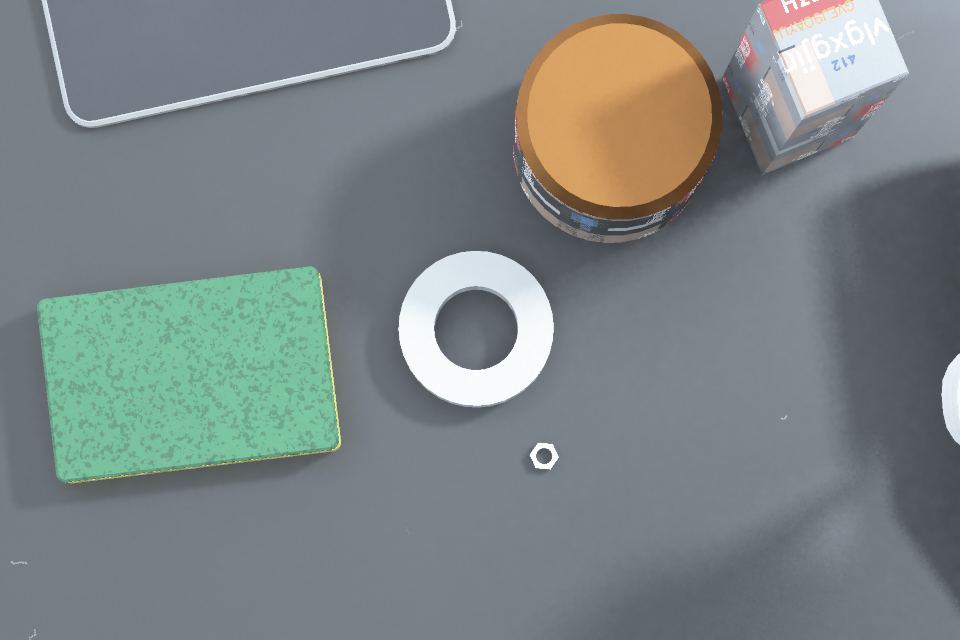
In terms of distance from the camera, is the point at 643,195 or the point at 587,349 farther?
the point at 587,349

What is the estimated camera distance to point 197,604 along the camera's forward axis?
4.736ft

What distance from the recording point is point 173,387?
4.672ft

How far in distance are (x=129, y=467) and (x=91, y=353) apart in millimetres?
45

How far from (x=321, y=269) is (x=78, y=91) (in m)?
0.116

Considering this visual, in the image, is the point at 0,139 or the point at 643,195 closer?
the point at 643,195

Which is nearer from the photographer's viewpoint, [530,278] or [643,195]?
[643,195]

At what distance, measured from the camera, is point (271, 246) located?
4.765ft

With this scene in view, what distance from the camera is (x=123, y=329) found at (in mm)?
1425

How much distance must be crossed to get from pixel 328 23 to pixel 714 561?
0.834 ft

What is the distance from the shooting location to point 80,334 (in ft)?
4.676

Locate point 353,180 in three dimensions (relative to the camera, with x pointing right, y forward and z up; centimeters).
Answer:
(-4.9, 145.4, 5.4)

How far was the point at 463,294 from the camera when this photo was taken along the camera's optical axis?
145.1 centimetres

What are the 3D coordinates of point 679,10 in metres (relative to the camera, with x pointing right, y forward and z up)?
(0.077, 1.458, 0.120)

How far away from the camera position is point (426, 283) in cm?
143.2

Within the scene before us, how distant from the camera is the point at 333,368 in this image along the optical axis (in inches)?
57.06
